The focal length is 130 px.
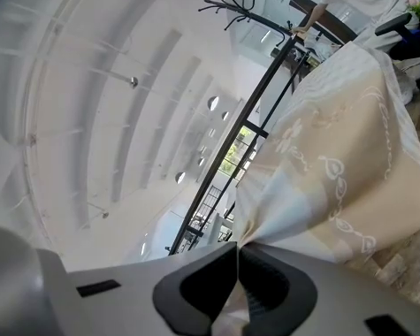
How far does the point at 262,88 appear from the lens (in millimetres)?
895

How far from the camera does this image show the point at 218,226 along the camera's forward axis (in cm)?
106.9

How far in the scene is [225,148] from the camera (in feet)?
3.45

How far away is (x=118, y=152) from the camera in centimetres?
350.3

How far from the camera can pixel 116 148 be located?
11.002 ft

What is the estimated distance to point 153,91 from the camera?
3.46m

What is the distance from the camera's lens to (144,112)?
3.66 meters

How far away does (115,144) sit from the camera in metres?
3.26

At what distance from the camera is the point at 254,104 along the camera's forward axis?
961 mm
